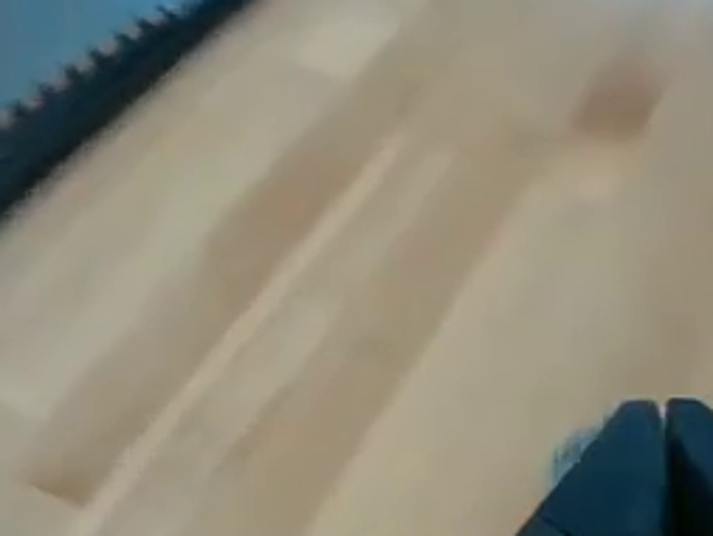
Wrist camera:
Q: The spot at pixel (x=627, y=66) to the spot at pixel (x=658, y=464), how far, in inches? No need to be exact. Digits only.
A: 24
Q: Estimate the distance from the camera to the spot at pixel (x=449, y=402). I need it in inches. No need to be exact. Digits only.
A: 19
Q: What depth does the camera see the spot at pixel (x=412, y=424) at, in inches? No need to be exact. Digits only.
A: 18
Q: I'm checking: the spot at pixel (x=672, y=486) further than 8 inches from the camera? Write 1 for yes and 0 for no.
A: 0
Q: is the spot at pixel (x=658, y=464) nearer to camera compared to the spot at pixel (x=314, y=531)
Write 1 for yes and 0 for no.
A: 1
